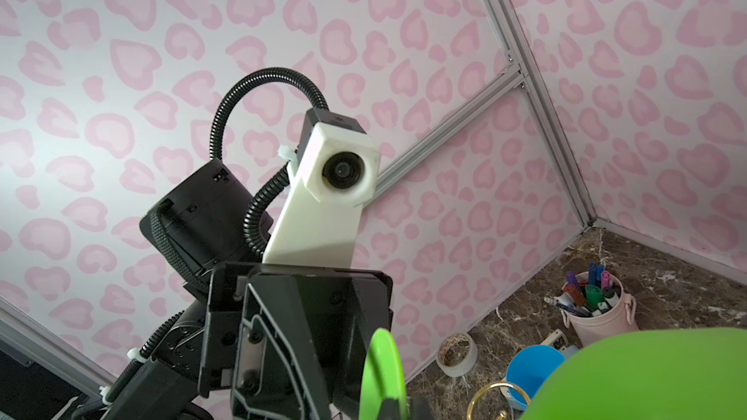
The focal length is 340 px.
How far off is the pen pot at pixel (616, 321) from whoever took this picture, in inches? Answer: 20.5
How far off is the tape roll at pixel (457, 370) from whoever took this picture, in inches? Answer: 28.4
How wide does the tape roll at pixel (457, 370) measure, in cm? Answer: 9.2
